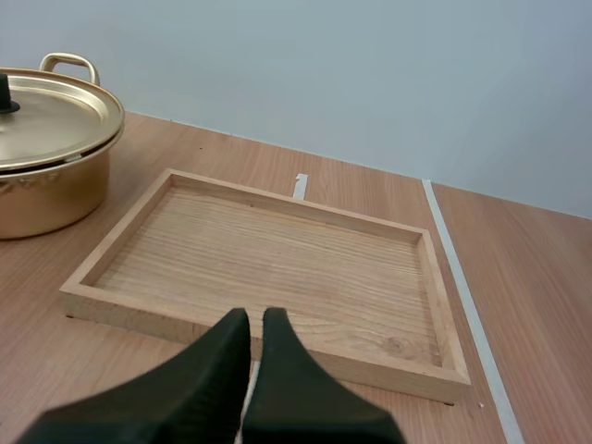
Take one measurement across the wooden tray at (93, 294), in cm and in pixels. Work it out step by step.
Actual size ≈ 26.1 cm
Edge pixels: (103, 239), (453, 320)
Size in the image = √((453 − 103)² + (320 − 239)²) = 359 px
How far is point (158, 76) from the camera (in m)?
0.441
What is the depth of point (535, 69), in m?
0.390
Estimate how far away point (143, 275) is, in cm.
25.8
